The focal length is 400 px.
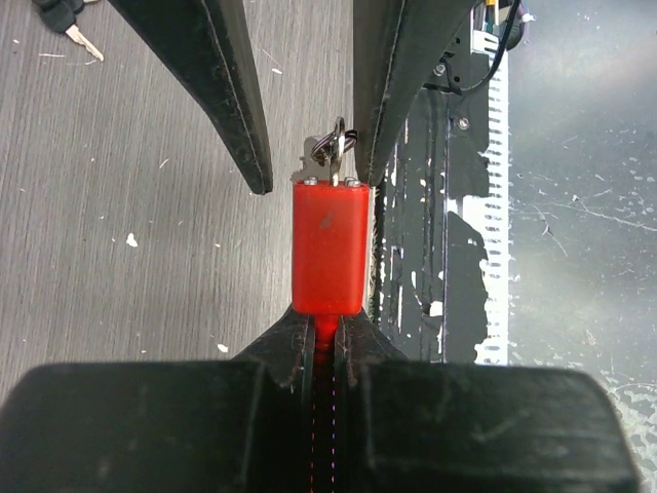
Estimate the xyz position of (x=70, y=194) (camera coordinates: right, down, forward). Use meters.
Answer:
(-0.191, -0.040, 0.295)

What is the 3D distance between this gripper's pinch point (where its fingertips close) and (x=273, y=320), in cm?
18.1

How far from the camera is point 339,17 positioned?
36.6cm

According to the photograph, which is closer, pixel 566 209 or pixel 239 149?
pixel 239 149

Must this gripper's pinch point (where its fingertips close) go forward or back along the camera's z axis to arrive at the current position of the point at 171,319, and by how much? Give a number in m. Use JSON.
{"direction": "forward", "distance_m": 0.153}

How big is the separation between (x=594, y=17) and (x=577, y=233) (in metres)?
0.249

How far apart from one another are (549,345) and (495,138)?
0.675 feet

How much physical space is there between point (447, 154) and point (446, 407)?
1.223 feet

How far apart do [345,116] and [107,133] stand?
0.194 meters

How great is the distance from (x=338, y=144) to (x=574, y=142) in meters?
0.411

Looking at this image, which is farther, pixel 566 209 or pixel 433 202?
pixel 566 209

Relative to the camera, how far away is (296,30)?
1.162ft

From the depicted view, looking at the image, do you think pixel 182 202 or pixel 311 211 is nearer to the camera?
pixel 311 211

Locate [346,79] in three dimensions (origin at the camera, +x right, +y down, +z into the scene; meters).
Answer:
(0.016, -0.152, 0.361)

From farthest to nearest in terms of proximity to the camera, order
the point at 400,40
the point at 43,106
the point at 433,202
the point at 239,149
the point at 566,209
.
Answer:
the point at 566,209, the point at 433,202, the point at 43,106, the point at 239,149, the point at 400,40

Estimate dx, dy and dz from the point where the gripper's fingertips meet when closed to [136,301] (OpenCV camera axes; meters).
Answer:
(-0.141, 0.022, 0.148)

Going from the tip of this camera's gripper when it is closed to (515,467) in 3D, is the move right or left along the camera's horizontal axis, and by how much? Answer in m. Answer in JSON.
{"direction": "right", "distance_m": 0.016}

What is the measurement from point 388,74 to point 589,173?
426 mm

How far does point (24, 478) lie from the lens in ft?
0.095

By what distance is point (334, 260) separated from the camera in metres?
0.091

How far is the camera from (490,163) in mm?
386

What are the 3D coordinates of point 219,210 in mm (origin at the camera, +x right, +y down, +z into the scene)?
(-87, -31, 320)

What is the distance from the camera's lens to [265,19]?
349mm

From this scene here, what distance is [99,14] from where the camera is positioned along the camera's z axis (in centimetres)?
31.4

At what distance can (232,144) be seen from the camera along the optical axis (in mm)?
98

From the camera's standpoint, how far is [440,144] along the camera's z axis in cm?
37.5

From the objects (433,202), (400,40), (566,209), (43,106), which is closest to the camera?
(400,40)
